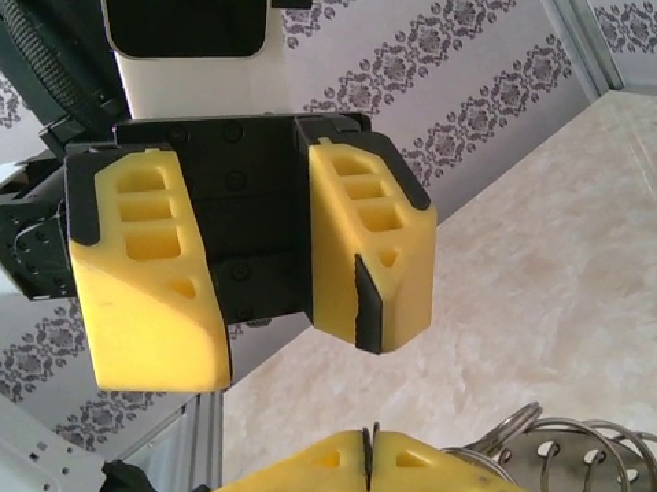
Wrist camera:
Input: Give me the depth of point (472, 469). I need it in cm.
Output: 7.4 centimetres
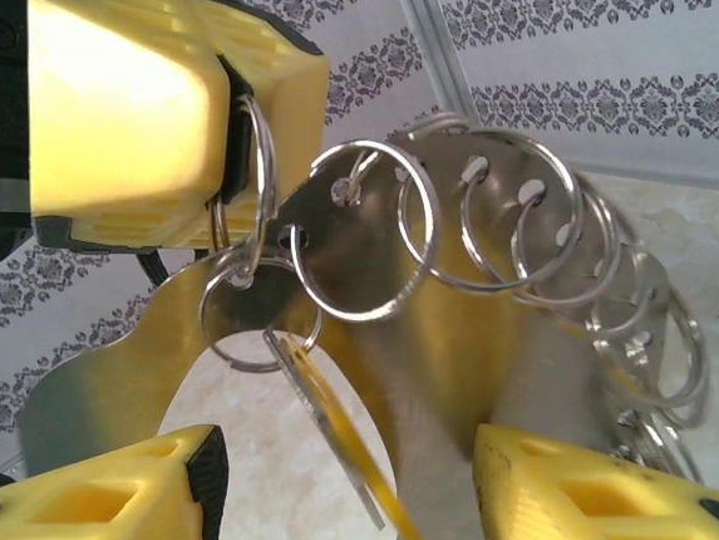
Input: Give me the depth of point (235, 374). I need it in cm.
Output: 62.2 centimetres
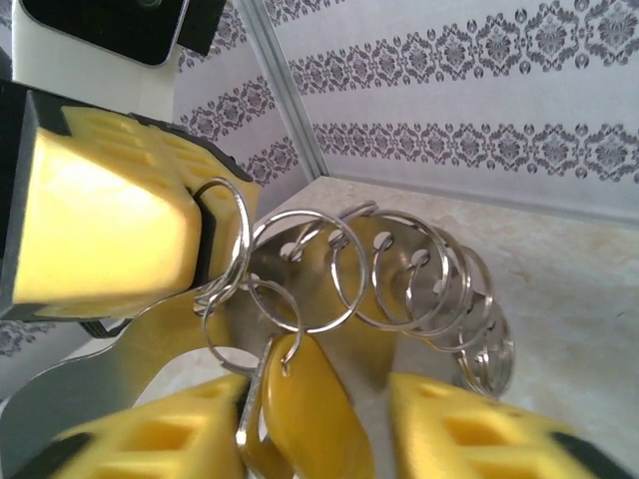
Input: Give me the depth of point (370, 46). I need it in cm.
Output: 60.4 centimetres
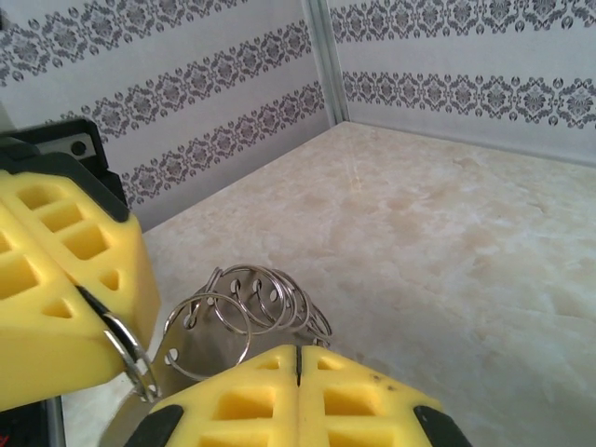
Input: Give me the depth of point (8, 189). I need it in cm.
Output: 10.1 centimetres
